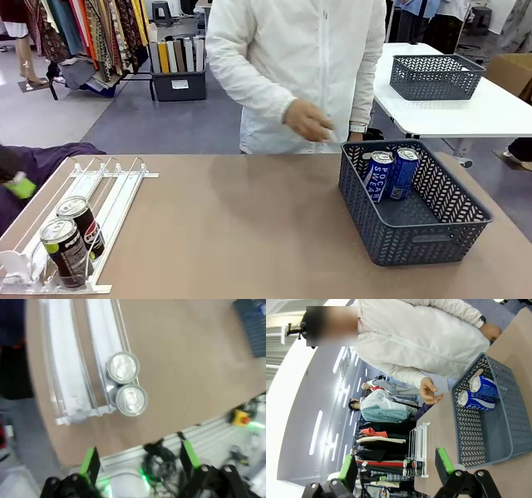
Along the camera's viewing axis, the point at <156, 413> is 426 mm out.
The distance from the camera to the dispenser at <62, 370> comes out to 357 mm.
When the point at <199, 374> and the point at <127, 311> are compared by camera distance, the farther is the point at <199, 374>.
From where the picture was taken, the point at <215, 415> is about 471 mm away.
